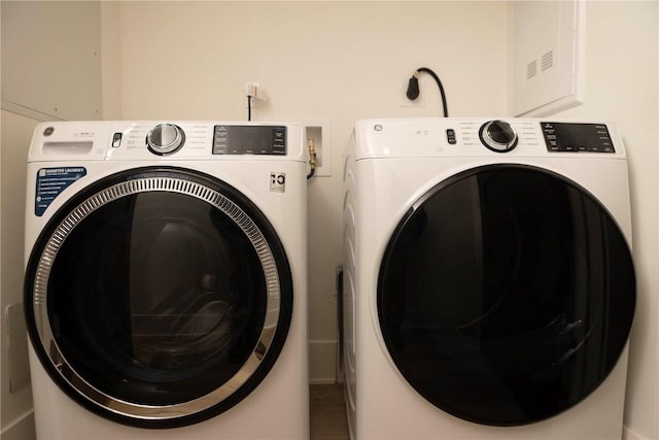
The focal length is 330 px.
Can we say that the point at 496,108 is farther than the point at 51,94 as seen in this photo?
Yes

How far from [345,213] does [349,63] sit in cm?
62

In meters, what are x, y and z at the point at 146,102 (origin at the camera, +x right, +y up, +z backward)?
(-0.70, 0.45, -1.27)

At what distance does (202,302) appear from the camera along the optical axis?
755 mm

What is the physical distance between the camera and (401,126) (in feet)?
2.42

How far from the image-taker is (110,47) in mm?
1220

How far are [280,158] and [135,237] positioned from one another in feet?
1.21

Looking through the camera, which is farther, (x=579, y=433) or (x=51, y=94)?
(x=51, y=94)

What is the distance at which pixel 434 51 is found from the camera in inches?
50.8

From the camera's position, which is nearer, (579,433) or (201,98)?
(579,433)

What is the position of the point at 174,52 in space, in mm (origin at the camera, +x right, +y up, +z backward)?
(-589, 638, -1267)

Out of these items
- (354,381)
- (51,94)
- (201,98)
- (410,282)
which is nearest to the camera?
(410,282)

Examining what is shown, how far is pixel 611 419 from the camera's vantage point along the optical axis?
0.75 meters

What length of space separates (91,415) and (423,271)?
0.81 m

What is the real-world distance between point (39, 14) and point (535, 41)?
1.52 metres

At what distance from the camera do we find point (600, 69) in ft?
2.84

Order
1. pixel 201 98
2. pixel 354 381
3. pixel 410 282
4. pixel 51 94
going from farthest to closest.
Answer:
pixel 201 98, pixel 51 94, pixel 354 381, pixel 410 282

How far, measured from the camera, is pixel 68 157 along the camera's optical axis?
75 cm

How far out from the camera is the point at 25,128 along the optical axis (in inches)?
35.0

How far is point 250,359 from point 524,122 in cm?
82

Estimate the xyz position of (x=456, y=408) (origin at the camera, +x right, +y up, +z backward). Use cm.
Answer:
(27, -40, -71)

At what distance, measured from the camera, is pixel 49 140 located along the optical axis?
765mm

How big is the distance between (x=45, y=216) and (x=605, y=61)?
1.40m
